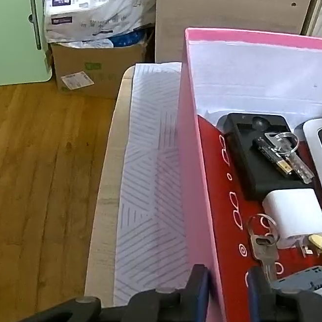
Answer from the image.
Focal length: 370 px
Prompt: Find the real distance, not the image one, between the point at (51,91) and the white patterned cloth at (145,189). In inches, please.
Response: around 50.7 inches

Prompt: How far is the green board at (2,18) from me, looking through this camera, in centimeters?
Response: around 129.4 centimeters

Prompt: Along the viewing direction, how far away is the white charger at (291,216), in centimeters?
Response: around 25.9 centimeters

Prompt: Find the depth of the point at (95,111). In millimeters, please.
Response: around 1394 millimeters

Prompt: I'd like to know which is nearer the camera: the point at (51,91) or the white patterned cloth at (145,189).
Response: the white patterned cloth at (145,189)

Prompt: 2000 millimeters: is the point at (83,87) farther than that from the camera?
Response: no

